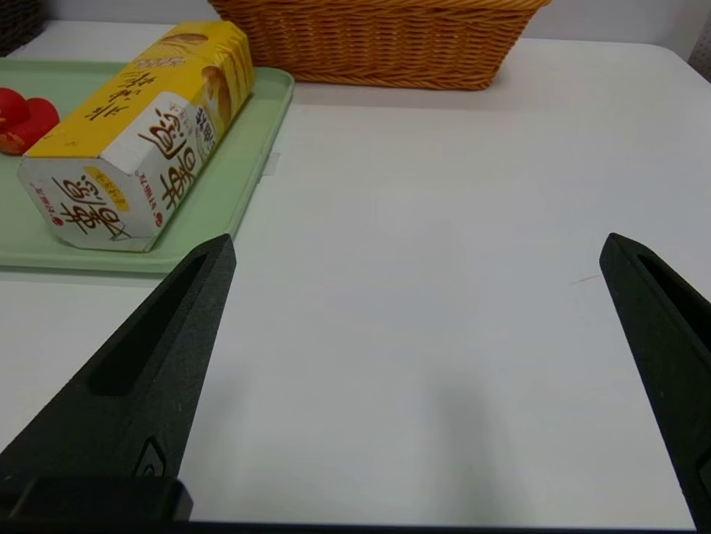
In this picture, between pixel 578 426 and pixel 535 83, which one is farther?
pixel 535 83

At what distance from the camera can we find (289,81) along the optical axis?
43.1 centimetres

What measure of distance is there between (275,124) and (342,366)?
0.730 ft

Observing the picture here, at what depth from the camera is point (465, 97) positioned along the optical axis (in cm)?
43.5

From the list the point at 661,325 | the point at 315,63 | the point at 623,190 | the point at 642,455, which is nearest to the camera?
the point at 661,325

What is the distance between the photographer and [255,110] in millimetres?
403

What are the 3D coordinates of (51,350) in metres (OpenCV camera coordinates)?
(-0.142, 0.039, 0.229)

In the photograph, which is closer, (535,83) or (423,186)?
(423,186)

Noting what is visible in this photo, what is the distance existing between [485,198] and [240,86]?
0.699 ft

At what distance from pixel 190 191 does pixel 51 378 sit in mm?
143

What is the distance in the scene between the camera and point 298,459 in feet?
0.62

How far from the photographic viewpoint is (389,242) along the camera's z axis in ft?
0.94

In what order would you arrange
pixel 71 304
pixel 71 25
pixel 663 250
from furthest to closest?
pixel 71 25 > pixel 663 250 > pixel 71 304

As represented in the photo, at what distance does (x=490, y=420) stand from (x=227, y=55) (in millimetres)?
304

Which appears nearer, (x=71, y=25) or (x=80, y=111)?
(x=80, y=111)

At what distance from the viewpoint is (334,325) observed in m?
0.24

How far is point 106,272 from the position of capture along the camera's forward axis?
0.27 meters

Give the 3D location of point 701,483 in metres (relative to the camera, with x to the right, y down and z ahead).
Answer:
(0.057, 0.036, 0.076)

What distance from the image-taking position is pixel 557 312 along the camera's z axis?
0.24m

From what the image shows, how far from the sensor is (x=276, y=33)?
1.353ft

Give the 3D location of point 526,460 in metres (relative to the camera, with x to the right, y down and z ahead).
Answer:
(0.068, 0.077, 0.187)

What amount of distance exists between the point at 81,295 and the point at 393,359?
166mm

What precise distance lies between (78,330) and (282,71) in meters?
0.30
